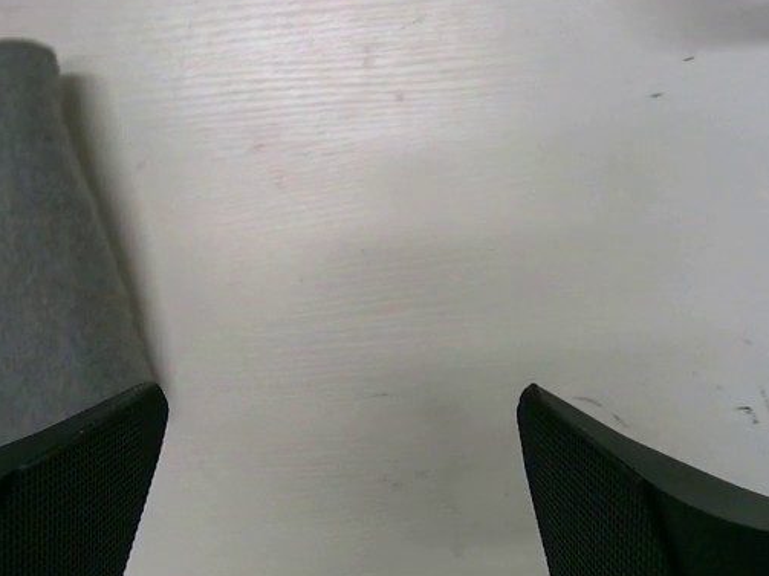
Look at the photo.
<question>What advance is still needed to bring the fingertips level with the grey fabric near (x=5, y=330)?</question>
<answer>Approx. 4 in.</answer>
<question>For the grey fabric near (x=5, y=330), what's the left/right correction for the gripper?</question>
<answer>Close to 7 in to the left.</answer>
